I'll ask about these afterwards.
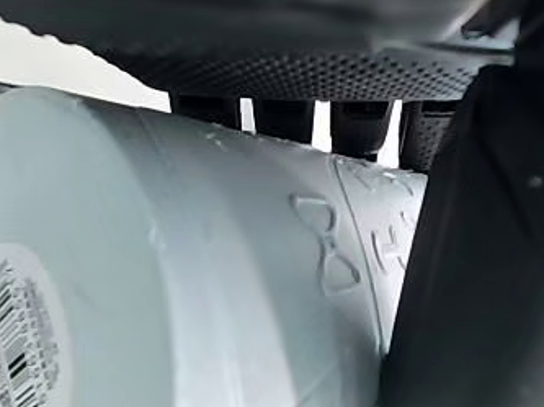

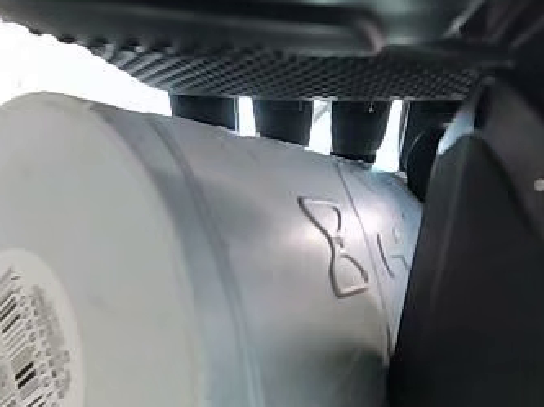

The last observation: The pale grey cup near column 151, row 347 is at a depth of 2 inches.
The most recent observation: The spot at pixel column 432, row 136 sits 4 inches from the camera.
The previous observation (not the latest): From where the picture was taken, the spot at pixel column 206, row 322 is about 2 inches away.
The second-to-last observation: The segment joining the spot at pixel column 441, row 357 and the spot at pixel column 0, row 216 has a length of 3 inches.
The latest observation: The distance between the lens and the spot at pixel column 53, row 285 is 3 inches.
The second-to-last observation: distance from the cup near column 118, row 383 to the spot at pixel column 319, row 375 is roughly 1 inch
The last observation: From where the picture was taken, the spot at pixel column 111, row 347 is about 2 inches away.
